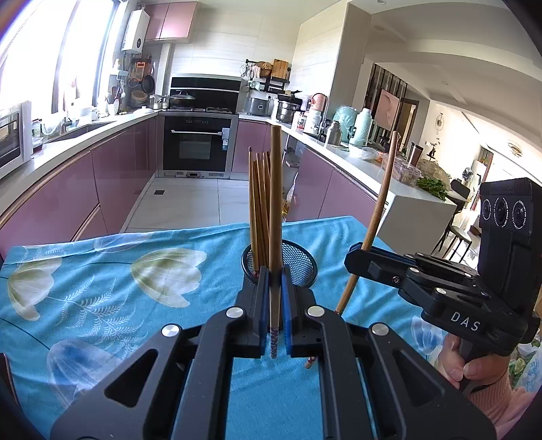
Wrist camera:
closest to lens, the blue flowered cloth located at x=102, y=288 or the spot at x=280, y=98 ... blue flowered cloth located at x=102, y=288
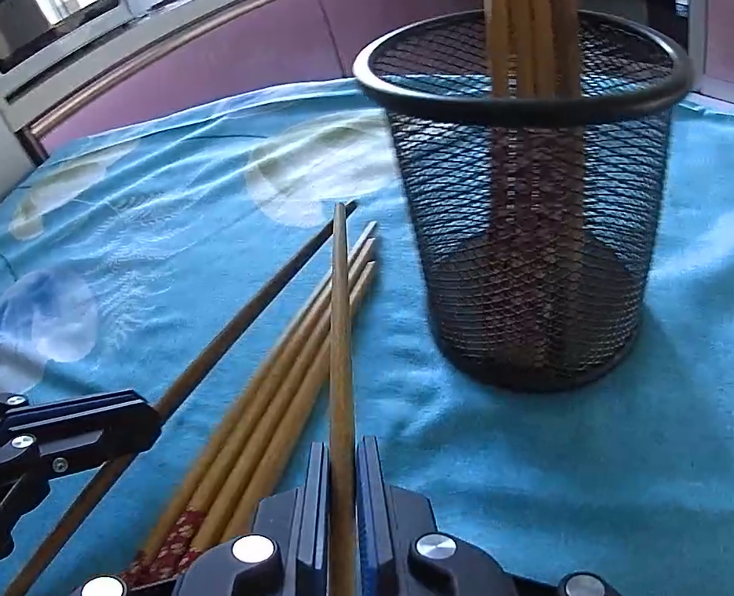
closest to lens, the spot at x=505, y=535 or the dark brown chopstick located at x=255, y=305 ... spot at x=505, y=535
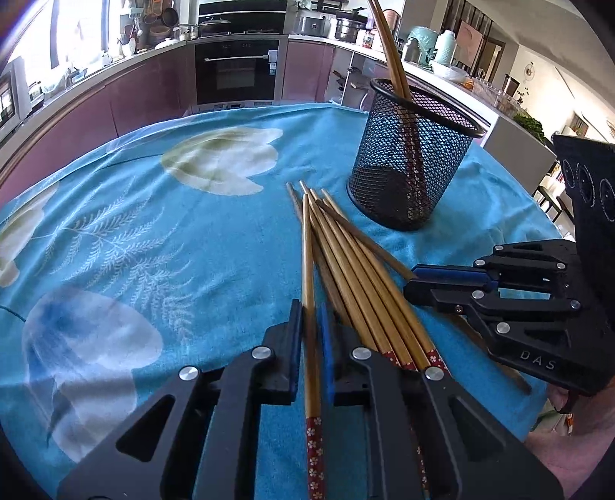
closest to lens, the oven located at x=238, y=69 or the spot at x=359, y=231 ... spot at x=359, y=231
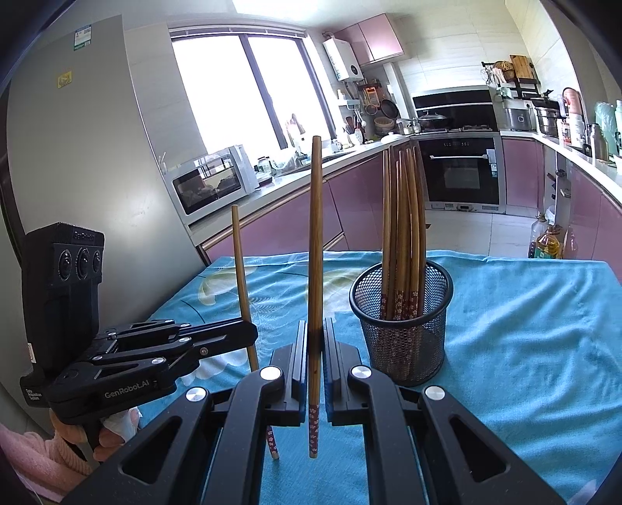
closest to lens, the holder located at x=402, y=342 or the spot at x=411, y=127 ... holder located at x=402, y=342
